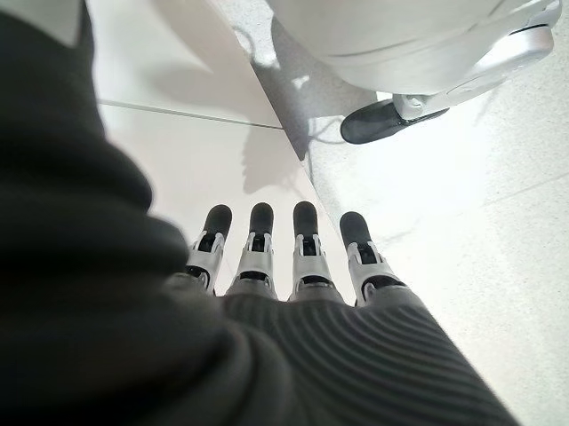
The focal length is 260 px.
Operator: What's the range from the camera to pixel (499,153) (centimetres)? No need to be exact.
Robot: 46 cm
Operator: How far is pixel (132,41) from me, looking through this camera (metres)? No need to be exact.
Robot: 0.21 m
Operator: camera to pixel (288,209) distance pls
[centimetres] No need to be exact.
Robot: 35 cm
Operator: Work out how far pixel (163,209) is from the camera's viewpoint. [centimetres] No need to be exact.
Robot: 17 cm
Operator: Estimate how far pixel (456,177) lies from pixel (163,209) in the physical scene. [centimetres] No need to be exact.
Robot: 54 cm
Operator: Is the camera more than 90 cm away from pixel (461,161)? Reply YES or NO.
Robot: NO
